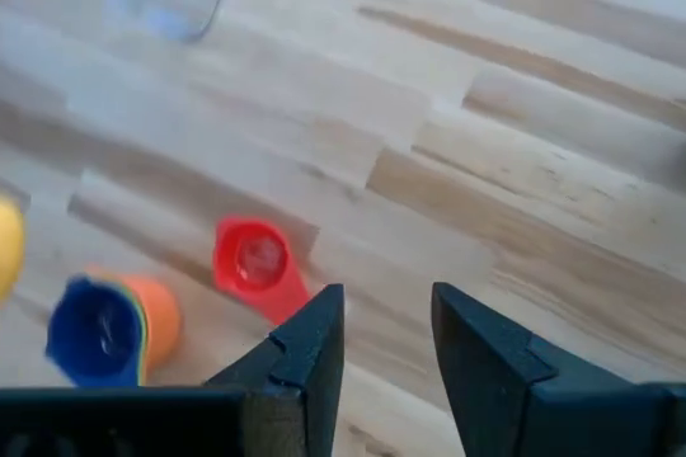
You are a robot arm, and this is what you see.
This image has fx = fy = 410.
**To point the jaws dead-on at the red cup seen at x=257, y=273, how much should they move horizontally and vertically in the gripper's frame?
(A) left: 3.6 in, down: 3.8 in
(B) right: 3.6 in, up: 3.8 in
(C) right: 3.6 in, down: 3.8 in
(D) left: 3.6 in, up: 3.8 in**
(A) left: 3.6 in, down: 3.8 in

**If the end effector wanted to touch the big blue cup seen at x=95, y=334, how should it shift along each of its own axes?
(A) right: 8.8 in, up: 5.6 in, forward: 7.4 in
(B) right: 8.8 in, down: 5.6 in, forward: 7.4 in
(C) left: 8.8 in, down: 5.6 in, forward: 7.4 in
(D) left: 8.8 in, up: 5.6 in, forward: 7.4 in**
(C) left: 8.8 in, down: 5.6 in, forward: 7.4 in

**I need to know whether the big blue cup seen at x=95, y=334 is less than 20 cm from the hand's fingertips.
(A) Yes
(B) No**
(B) No

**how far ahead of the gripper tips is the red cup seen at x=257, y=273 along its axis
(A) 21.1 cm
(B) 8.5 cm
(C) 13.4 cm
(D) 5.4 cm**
(A) 21.1 cm

